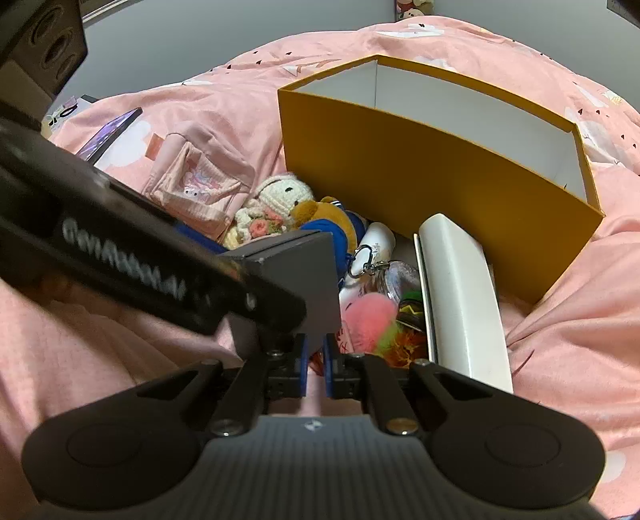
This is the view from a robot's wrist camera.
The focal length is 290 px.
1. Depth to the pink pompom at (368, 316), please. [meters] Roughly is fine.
0.20m
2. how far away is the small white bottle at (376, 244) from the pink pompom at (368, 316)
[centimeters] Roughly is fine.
7cm
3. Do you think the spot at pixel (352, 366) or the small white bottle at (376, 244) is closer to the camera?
the spot at pixel (352, 366)
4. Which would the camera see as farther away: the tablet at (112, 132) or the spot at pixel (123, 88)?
the spot at pixel (123, 88)
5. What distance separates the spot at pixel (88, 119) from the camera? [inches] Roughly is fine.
11in
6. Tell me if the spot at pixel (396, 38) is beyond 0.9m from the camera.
no
